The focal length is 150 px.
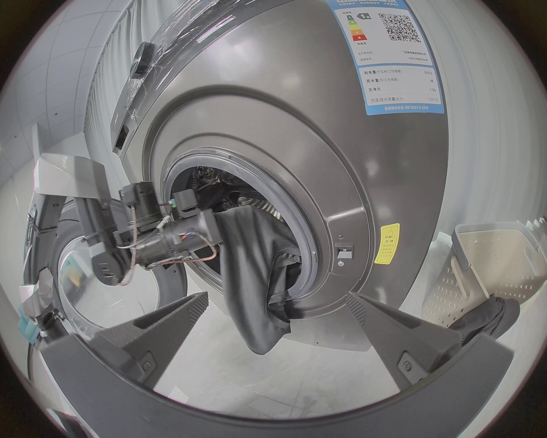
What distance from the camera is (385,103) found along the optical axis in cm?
7.3

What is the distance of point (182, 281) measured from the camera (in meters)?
0.356

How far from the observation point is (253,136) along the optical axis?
0.135m

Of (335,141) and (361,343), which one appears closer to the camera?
(335,141)

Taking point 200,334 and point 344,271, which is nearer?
point 344,271

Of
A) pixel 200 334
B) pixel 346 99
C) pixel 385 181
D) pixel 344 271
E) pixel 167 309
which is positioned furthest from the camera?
pixel 200 334

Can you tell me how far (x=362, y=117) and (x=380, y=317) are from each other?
0.422 feet

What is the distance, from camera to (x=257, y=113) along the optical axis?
11.8 centimetres

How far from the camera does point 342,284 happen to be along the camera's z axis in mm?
196

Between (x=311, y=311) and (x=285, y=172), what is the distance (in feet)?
0.910

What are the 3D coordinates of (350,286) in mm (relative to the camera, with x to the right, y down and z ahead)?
(112, 101, 191)

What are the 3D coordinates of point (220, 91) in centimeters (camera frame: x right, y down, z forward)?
(-5.2, -12.5, 11.3)

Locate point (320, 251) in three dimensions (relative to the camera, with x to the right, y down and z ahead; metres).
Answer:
(0.059, 0.043, 0.181)

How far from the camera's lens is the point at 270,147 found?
0.136 meters

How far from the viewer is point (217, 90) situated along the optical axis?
0.369 feet

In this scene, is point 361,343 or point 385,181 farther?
point 361,343

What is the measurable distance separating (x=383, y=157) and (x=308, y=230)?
0.345 ft

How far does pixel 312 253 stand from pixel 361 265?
0.063 m

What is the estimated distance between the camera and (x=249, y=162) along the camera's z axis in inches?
5.92

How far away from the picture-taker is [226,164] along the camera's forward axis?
0.159 m

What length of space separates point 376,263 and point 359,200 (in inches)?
3.24

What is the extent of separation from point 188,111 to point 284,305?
390 mm

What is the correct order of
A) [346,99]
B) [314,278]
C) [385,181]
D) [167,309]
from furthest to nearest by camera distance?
[314,278], [385,181], [346,99], [167,309]
